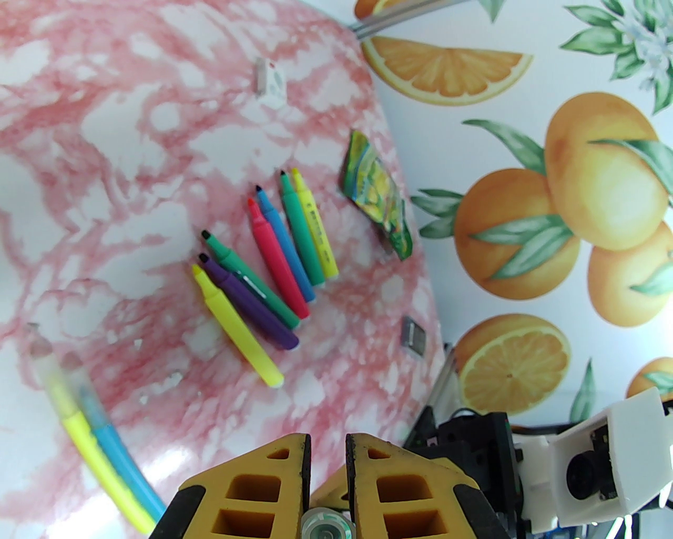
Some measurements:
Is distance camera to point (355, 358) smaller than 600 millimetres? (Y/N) Y.
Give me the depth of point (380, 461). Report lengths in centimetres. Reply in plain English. The range from the camera to point (380, 461) is 7.3 centimetres.
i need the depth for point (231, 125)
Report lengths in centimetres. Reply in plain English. Point (231, 125) appears at a camera distance of 29.5 centimetres.
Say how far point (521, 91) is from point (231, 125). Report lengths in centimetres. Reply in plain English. The actual distance between point (521, 91) and point (231, 125) is close to 55.0 centimetres.
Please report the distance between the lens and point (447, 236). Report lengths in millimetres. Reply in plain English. In this image, the depth of point (447, 236) is roughly 697 millimetres.
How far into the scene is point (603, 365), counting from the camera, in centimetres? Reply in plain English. The camera sees point (603, 365) at a depth of 57.8 centimetres.
